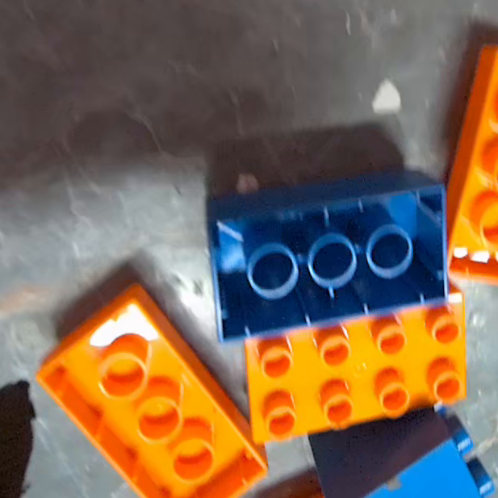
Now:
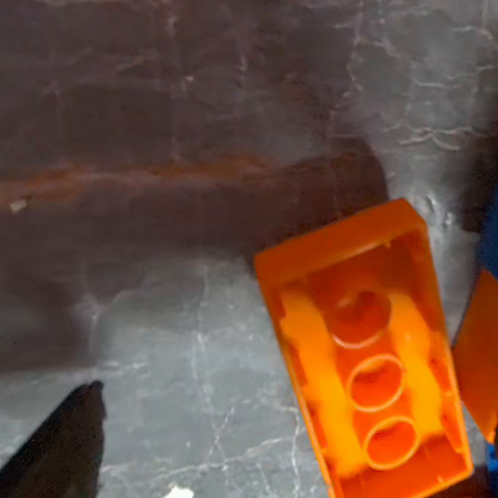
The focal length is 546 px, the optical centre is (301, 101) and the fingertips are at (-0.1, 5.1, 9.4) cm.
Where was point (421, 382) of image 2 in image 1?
[205, 411]
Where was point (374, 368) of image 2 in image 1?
[154, 410]
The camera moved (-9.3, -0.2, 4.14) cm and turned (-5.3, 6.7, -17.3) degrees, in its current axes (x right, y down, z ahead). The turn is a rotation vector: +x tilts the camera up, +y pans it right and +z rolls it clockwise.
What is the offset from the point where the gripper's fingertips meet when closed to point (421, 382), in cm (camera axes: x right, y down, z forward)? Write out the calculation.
In image 1: (205, 411)
Lens distortion: small
With the camera's turn undone = (205, 411) rotated by (5.3, -6.7, 17.3) degrees = (63, 307)
Parallax in x = 63 − 421 = -358 px
Pixels from centre = 63 − 301 = -238 px
Depth = (focal length × move right − pixels from centre × move ahead) / parallax = (546 × (-9.3) − (-238) × 4.14) / (-358) = (-5077.8 − (-985.32)) / (-358) = -4092.48 / (-358) = 11.4 cm
Right of the camera ≈ 2.5 cm
Down from the camera ≈ 5.6 cm
From the fingertips = (right, down, depth) − fingertips = (2.5, 5.6, 11.4) − (-0.1, 5.1, 9.4) = (2.6, 0.5, 2.0) cm
Between the fingers? no
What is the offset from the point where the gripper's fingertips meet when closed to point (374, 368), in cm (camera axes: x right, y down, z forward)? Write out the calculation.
In image 1: (154, 410)
Lens distortion: small
With the camera's turn undone = (154, 410) rotated by (5.3, -6.7, 17.3) degrees = (12, 294)
Parallax in x = 12 − 374 = -362 px
Pixels from centre = 12 − 301 = -289 px
Depth = (focal length × move right − pixels from centre × move ahead) / parallax = (546 × (-9.3) − (-289) × 4.14) / (-362) = (-5077.8 − (-1196.46)) / (-362) = -3881.34 / (-362) = 10.7 cm
Right of the camera ≈ 1.4 cm
Down from the camera ≈ 4.9 cm
From the fingertips = (right, down, depth) − fingertips = (1.4, 4.9, 10.7) − (-0.1, 5.1, 9.4) = (1.5, -0.2, 1.3) cm
Between the fingers? maybe
